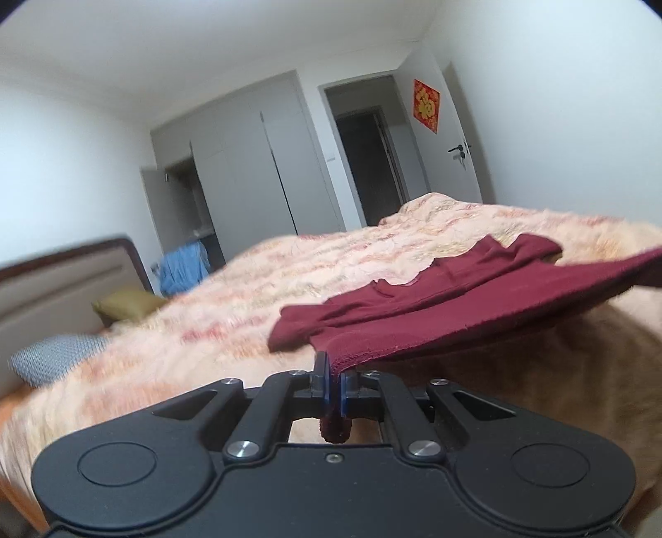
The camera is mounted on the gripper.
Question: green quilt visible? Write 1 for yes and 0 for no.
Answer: 0

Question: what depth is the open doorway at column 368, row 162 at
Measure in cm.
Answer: I'd estimate 441 cm.

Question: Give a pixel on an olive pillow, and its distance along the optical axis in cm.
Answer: column 126, row 306, 148 cm

